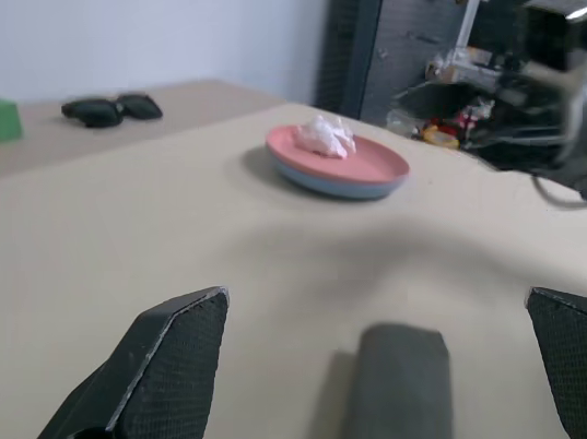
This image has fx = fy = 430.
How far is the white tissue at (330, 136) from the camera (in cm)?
62.3
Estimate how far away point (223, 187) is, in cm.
47.6
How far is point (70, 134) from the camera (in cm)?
53.3
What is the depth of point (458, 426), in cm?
25.9
